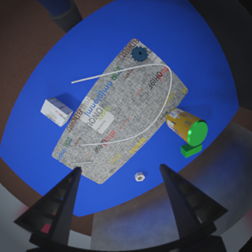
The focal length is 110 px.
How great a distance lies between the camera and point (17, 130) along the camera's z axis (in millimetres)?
274

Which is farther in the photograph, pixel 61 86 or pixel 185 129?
pixel 61 86

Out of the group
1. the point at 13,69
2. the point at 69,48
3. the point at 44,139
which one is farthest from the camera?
the point at 13,69

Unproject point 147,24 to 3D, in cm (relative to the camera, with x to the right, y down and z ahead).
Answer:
(7.3, -28.7, 21.9)

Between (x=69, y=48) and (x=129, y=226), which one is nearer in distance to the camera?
(x=69, y=48)

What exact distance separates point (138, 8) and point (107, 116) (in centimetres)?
35.4

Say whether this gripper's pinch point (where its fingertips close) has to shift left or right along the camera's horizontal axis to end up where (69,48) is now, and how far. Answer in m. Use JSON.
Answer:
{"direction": "left", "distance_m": 0.143}

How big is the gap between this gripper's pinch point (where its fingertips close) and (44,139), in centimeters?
35.0

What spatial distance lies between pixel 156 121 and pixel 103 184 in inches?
12.57

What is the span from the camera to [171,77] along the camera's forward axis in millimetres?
280

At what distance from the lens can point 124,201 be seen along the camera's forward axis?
1.510ft

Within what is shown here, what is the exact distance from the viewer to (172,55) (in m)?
0.261

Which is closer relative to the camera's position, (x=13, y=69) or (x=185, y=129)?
(x=185, y=129)

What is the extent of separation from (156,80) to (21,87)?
1.588m

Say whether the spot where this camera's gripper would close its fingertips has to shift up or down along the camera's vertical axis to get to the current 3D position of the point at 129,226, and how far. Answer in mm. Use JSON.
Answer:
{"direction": "down", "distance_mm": 525}

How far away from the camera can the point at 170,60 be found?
26.5 cm

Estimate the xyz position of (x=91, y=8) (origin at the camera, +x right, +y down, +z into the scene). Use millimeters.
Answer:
(-327, -1345, 704)

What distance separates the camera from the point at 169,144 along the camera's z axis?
0.361 metres

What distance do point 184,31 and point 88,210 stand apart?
3.002ft

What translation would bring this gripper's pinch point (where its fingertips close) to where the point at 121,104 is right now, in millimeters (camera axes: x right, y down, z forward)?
(-8, -92, 212)

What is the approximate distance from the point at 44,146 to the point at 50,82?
22.1cm

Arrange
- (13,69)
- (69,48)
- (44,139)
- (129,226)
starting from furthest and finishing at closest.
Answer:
(13,69) → (129,226) → (44,139) → (69,48)

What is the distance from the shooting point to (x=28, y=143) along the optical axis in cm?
29.8

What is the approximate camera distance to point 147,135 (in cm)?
33.8

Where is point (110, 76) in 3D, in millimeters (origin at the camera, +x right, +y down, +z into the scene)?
(-37, -129, 265)

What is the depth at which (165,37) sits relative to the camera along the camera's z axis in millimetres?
238

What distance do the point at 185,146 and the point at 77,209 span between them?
0.659 meters
